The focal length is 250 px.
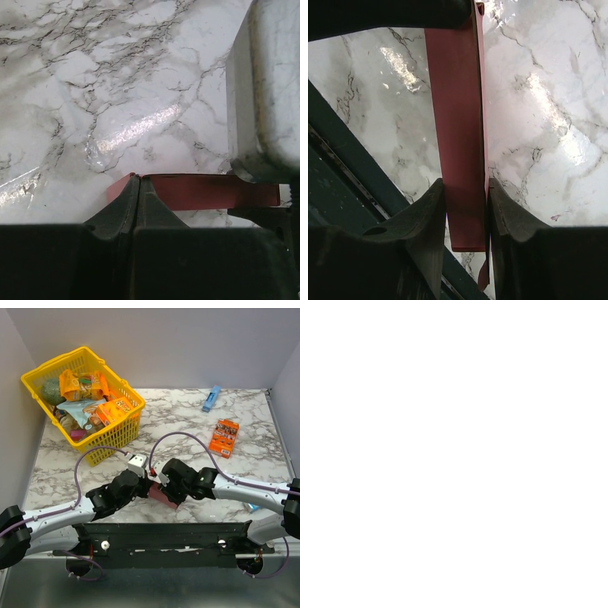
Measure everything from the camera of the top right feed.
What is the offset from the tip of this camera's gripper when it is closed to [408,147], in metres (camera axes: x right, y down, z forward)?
(-0.048, -0.023, 0.065)

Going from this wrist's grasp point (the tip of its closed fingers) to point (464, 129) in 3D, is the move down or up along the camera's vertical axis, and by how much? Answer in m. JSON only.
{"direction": "up", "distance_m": 0.030}

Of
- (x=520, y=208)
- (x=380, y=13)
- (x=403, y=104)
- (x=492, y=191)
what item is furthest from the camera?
(x=403, y=104)

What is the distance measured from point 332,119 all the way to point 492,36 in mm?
148

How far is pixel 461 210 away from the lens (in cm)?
13.3

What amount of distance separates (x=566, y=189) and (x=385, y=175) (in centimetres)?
16.5

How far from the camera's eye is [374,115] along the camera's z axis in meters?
0.207

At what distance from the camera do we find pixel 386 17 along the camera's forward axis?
0.246ft

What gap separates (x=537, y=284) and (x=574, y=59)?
0.184 metres

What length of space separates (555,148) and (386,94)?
147mm

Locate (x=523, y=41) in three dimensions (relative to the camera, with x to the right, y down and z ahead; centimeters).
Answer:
(4.8, -8.1, 17.8)

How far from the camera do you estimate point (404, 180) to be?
0.737ft

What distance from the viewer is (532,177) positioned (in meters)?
0.214

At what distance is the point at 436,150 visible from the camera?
0.213 metres

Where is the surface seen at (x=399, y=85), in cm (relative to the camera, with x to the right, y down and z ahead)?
(-4.5, -5.1, 19.7)

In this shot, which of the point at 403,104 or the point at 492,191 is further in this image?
the point at 403,104

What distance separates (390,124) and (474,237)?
11.8cm

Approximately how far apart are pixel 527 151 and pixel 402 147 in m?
0.107

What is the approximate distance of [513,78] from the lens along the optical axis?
0.188m

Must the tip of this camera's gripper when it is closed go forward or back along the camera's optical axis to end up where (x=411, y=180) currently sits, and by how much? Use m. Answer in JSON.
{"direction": "forward", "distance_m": 0.075}

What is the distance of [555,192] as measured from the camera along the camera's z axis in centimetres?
21.7

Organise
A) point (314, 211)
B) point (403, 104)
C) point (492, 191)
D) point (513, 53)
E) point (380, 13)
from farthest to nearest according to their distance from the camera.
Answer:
point (314, 211) → point (403, 104) → point (513, 53) → point (492, 191) → point (380, 13)

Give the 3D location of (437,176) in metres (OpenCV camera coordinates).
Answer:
(-0.018, 0.024, 0.221)

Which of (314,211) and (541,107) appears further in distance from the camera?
(314,211)

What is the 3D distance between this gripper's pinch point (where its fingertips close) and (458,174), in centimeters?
2.8

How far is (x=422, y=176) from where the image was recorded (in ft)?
0.729

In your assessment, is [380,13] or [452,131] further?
[452,131]
